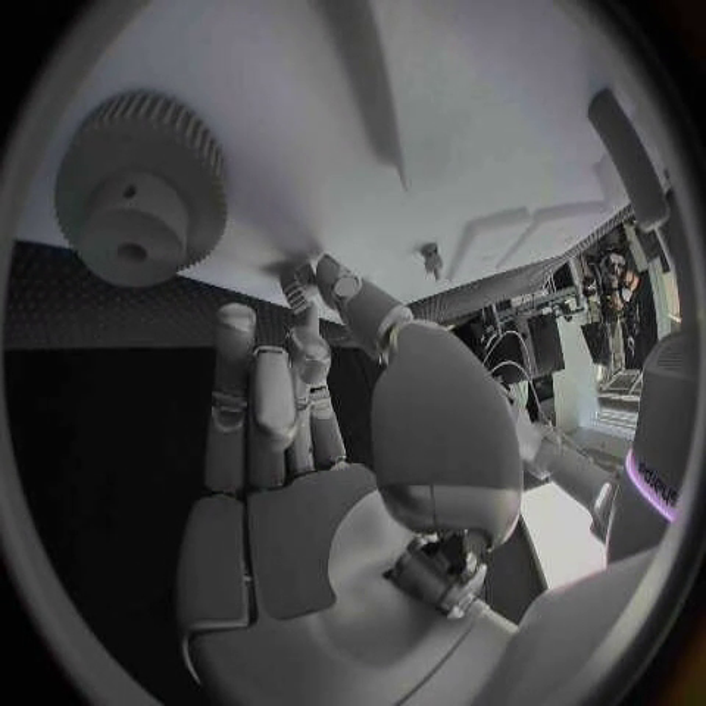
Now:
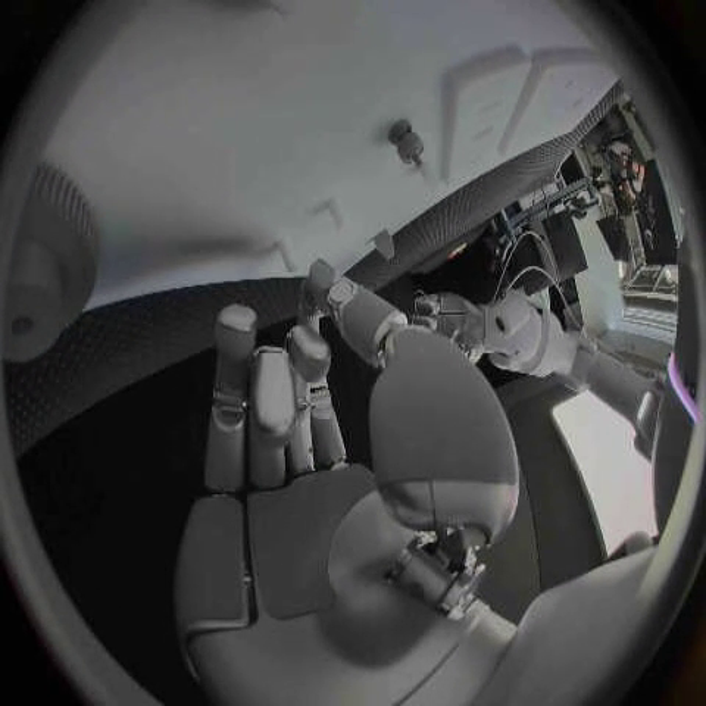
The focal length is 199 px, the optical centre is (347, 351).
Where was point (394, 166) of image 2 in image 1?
[419, 270]
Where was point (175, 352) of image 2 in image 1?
[197, 340]
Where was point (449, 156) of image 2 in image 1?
[458, 268]
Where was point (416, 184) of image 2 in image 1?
[430, 281]
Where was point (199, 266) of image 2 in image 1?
[264, 287]
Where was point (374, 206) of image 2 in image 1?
[394, 287]
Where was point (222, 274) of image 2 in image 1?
[274, 299]
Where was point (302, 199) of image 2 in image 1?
[352, 272]
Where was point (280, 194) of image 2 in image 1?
[341, 265]
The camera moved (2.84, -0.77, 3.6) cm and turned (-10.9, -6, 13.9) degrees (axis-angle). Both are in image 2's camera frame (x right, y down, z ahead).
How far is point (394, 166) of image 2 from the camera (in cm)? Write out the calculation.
Match in image 1: (419, 270)
Lens distortion: too large to triangulate
Depth ≈ 10.7 cm
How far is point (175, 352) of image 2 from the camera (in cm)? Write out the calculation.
Match in image 1: (197, 340)
Lens distortion: too large to triangulate
Depth ≈ 15.2 cm
